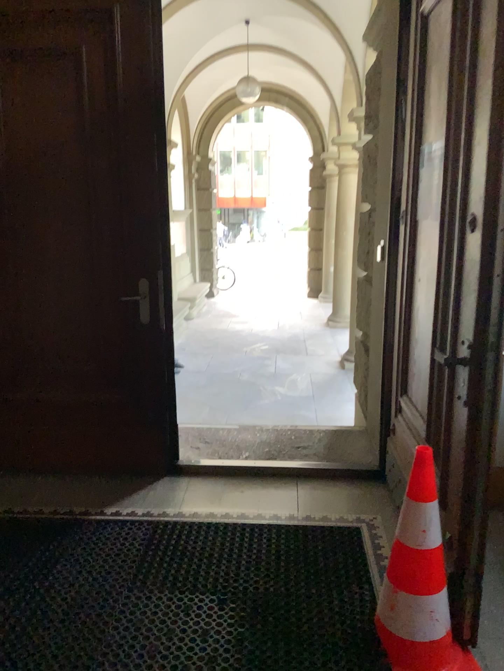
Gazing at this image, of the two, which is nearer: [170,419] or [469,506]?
[469,506]

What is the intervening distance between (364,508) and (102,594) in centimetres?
132

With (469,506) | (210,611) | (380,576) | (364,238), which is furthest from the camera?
(364,238)

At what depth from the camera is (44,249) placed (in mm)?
2988

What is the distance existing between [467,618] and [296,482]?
1388mm

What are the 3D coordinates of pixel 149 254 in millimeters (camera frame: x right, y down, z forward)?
(-531, -387, 2930)

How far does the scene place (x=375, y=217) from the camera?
3227 mm

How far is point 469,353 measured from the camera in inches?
69.5

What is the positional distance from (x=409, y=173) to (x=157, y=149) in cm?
127

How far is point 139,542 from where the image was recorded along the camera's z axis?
2.54 meters

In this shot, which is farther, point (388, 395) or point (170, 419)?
point (170, 419)

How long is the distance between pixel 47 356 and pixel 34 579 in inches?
48.1

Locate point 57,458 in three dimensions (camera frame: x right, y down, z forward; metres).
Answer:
(-1.11, 0.75, 3.21)

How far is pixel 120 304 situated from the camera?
3020mm

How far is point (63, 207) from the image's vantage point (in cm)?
293

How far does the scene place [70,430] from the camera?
10.4ft

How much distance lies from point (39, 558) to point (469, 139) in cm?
235

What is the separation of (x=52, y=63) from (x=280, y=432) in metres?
2.53

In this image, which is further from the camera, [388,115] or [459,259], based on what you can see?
[388,115]

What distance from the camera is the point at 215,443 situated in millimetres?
3545

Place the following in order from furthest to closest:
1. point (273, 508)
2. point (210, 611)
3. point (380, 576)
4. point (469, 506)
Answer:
point (273, 508) → point (210, 611) → point (380, 576) → point (469, 506)

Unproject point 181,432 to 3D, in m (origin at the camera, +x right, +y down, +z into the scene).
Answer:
(-0.47, 0.70, 3.73)

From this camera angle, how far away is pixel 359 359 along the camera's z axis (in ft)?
11.3
